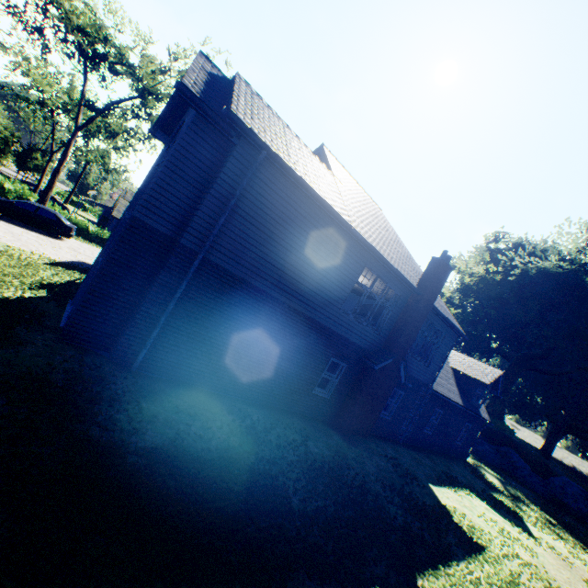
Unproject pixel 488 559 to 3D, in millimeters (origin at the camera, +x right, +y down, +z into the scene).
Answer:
(5664, 7753, 8570)

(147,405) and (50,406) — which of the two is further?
(147,405)

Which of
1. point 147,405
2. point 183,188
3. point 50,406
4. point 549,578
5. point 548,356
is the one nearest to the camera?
point 50,406

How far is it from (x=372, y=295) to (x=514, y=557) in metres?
9.99

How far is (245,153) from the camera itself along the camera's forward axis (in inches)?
311

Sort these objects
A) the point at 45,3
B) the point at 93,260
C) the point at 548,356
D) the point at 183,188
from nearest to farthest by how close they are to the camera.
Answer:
the point at 183,188, the point at 93,260, the point at 45,3, the point at 548,356

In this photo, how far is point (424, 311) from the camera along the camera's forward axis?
13.2 m

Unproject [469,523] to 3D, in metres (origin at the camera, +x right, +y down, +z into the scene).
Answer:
(6.28, 8.23, 10.55)

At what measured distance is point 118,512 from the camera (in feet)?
13.6

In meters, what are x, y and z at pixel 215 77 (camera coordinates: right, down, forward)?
(-2.32, -6.39, 8.69)

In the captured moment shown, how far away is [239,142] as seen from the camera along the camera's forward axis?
7.78 metres

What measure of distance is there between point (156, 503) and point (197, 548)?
94cm

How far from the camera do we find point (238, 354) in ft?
30.9

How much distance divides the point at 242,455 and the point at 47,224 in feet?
68.1

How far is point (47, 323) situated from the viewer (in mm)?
7992

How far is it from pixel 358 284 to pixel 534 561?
11.8m

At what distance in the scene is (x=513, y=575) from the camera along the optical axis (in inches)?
339

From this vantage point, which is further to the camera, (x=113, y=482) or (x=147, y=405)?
(x=147, y=405)

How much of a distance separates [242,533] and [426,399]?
1451 centimetres

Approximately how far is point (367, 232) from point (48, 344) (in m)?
10.4

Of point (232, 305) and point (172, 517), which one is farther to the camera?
point (232, 305)

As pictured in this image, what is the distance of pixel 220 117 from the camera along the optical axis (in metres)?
7.36

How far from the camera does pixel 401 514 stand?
27.7 ft
